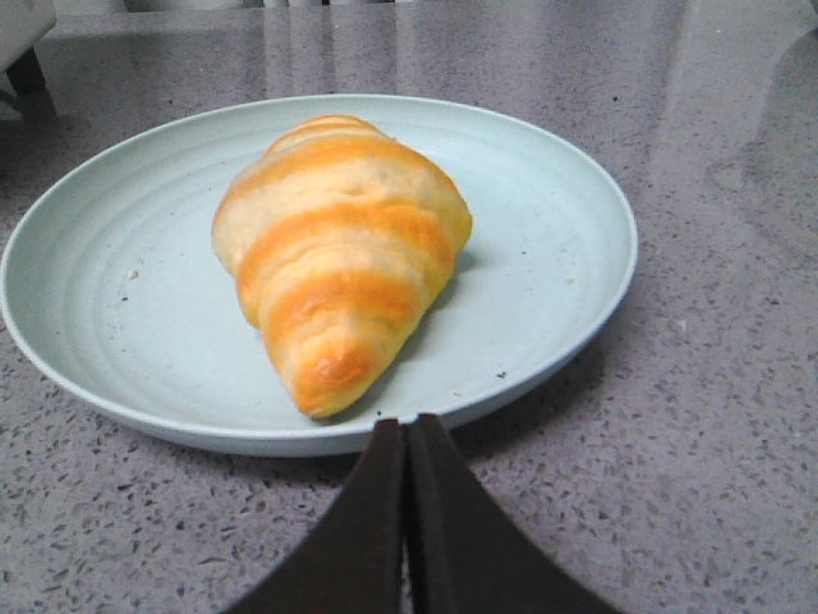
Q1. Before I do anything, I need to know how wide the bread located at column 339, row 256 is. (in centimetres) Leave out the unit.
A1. 8

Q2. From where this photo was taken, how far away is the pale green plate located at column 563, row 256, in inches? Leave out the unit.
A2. 9

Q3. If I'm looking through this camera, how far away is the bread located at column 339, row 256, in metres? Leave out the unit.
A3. 0.18

